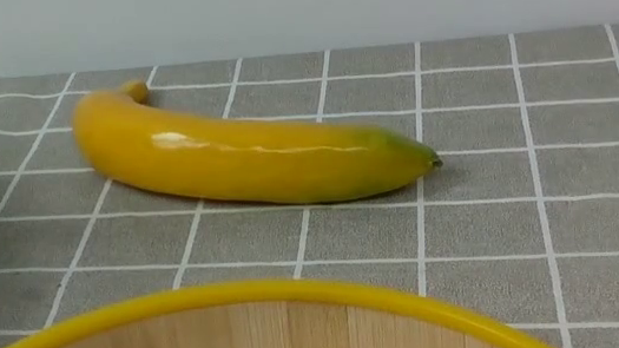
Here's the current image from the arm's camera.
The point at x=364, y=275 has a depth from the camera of 41.8 centimetres.
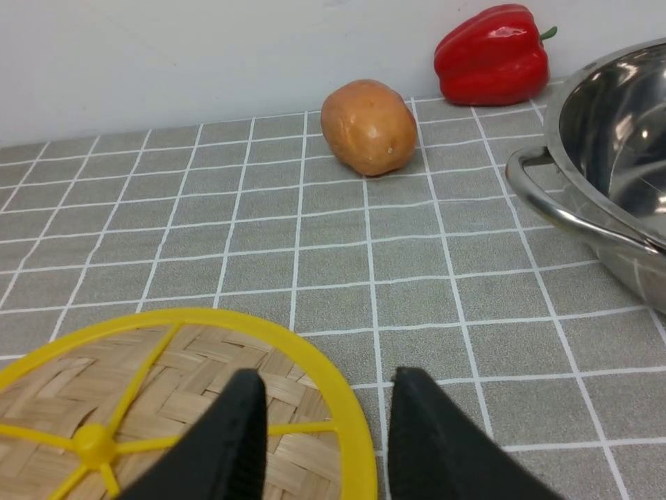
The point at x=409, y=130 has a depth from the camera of 41.2 centimetres.
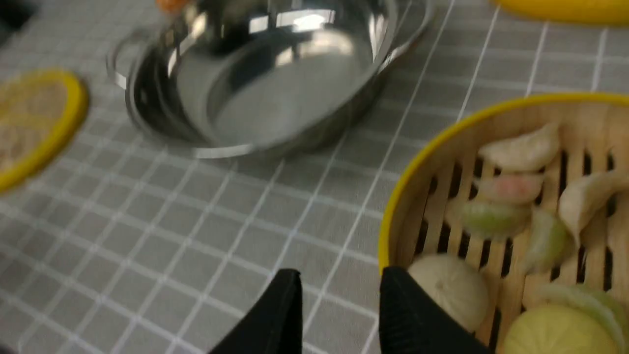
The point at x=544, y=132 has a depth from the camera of 32.9 centimetres.
